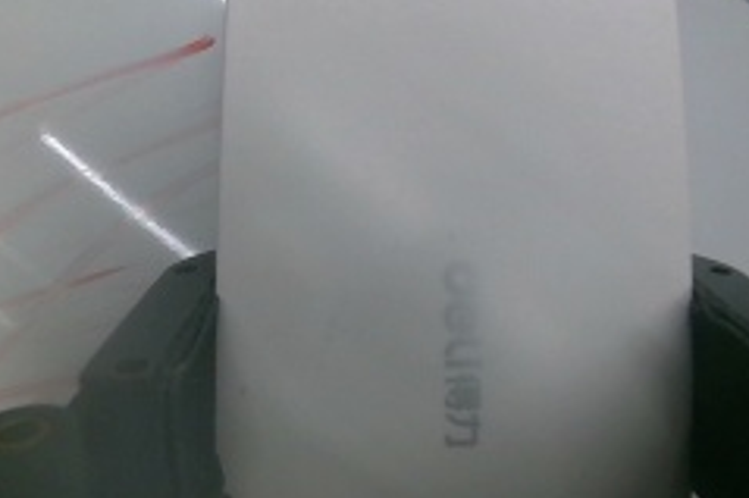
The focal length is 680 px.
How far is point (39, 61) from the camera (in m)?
0.12
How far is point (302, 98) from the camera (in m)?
0.09
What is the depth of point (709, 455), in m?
0.08
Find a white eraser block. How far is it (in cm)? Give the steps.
Location: (452, 249)
Opposite edges: (220, 253), (687, 253)
Span in pixels = 687 − 220 = 467 px
Physical span ≈ 5.9 cm
Depth = focal length × physical span ÷ span in pixels = 680 × 5.9 ÷ 467 = 8.6 cm
